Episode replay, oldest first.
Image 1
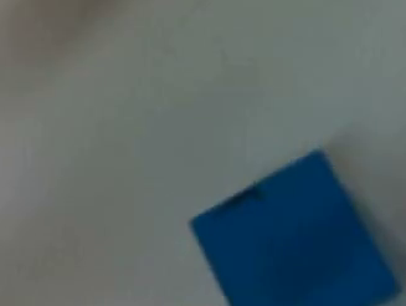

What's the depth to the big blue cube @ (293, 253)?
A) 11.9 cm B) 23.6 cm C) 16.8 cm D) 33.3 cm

B

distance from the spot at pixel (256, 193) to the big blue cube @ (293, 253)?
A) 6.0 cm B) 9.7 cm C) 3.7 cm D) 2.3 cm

D

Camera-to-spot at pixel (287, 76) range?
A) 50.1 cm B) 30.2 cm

B

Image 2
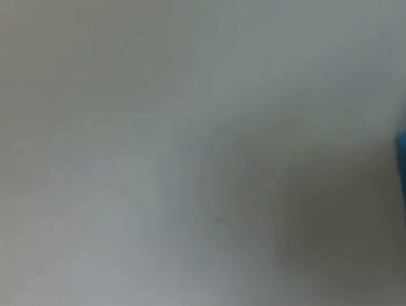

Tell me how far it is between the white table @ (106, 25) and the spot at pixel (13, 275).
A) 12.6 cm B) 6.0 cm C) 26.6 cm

B

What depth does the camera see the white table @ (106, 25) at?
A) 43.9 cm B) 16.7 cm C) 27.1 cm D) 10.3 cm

B

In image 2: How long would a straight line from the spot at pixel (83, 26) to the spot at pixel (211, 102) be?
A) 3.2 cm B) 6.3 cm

A

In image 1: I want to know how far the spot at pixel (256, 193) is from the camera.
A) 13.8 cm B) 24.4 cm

B

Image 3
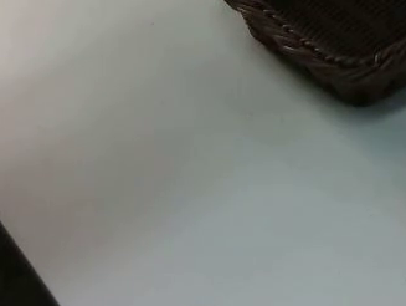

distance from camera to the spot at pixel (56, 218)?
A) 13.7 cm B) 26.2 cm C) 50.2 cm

C

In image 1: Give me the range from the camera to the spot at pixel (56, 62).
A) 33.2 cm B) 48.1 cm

A

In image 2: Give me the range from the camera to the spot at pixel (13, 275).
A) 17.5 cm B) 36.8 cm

A

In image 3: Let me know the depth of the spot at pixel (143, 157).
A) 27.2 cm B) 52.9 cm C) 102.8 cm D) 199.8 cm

B

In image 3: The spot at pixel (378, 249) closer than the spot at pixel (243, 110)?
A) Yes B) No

A

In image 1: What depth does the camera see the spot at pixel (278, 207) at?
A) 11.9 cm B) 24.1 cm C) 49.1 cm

B

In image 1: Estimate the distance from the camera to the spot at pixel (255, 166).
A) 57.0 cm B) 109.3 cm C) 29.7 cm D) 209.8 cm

C

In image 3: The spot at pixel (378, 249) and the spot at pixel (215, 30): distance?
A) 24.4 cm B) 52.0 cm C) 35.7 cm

A

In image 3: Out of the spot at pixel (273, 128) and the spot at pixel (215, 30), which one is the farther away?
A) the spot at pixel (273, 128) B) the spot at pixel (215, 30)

B

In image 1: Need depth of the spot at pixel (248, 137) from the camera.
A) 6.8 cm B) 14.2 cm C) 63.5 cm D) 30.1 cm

D

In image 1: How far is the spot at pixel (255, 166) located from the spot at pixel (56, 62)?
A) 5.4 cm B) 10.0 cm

B

